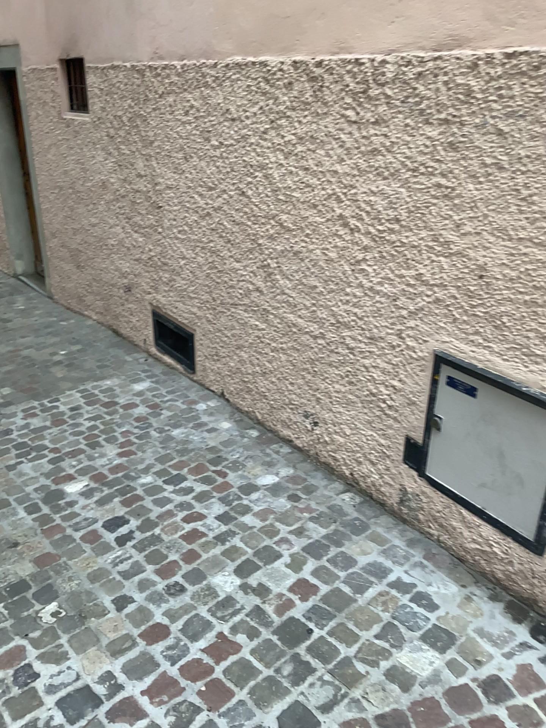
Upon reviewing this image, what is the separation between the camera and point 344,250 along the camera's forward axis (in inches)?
97.6

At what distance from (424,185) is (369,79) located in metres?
0.45

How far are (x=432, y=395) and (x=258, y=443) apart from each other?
1213 mm

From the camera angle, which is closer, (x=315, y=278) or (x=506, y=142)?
(x=506, y=142)

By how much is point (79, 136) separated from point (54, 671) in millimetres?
3607

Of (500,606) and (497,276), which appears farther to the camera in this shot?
(500,606)

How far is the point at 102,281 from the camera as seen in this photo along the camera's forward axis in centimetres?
453

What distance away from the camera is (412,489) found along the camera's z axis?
242 centimetres

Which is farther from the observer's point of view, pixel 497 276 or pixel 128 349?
pixel 128 349

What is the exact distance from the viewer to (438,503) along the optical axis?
91.3 inches

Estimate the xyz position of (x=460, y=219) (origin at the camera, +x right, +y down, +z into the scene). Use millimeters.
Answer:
(611, -443, 1961)

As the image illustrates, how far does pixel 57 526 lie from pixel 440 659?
1561 mm

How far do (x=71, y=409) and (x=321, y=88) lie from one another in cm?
230

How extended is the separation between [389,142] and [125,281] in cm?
259

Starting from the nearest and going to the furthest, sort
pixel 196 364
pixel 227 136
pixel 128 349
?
pixel 227 136
pixel 196 364
pixel 128 349

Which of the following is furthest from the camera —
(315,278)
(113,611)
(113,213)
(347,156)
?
(113,213)

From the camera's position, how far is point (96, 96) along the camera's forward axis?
386 cm

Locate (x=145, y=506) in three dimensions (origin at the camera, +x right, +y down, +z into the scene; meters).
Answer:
(-0.55, 0.65, 2.63)

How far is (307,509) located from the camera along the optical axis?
102 inches

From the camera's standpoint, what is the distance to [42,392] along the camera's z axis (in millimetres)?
3867

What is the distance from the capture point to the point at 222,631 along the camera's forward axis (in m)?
1.95

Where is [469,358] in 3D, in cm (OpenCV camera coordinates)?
(67, 1, 206)

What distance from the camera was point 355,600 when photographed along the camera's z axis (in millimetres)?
2082
